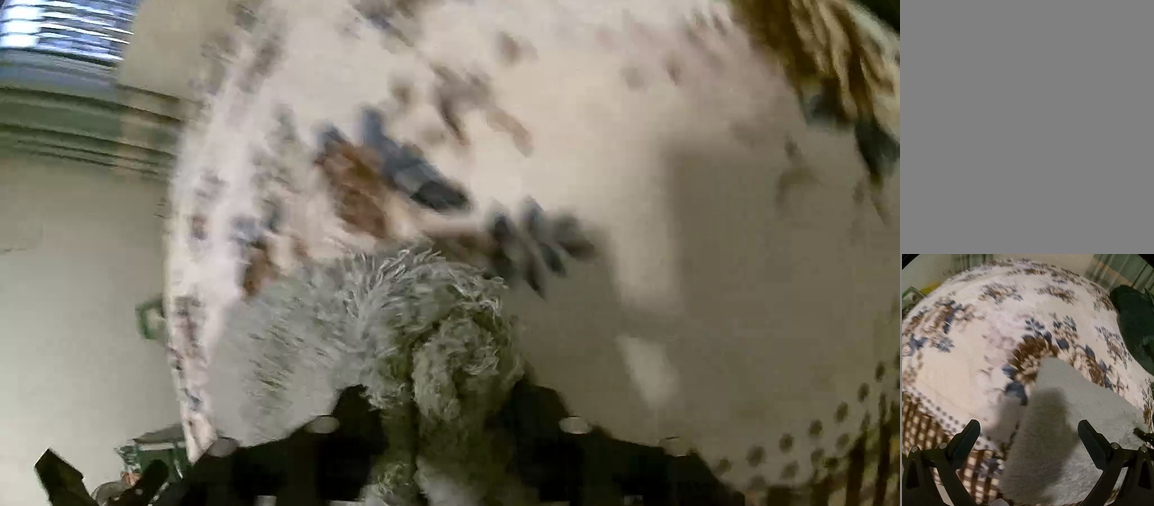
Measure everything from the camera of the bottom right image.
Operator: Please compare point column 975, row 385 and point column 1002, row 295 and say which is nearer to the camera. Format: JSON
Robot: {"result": "point column 975, row 385"}
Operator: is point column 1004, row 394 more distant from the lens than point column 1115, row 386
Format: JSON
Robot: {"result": false}
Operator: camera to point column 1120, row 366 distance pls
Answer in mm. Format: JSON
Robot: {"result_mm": 368}
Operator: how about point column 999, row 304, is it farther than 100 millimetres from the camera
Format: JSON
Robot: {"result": true}
